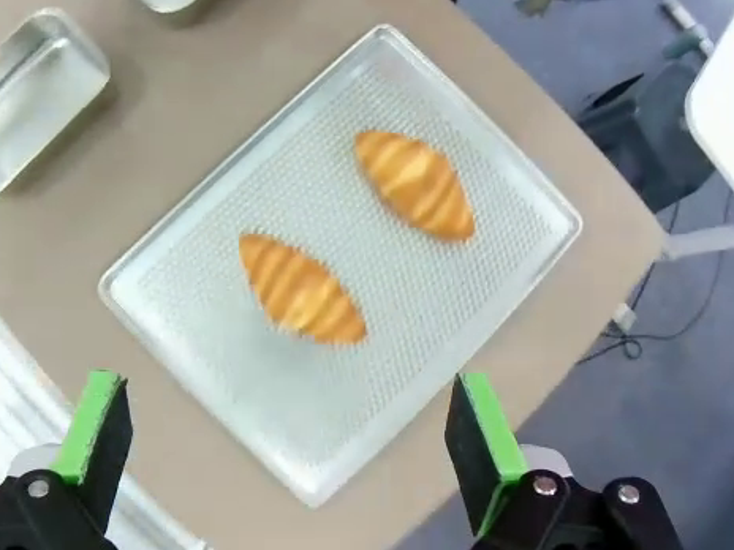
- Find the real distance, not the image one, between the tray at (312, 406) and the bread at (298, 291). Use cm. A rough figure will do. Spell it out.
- Twelve centimetres
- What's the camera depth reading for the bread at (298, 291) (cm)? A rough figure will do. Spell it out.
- Fifty centimetres
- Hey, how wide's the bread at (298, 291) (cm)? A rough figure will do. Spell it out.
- Seven centimetres
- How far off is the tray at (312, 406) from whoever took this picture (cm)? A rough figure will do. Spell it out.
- Fifty-four centimetres
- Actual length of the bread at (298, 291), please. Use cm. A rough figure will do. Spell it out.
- Fourteen centimetres
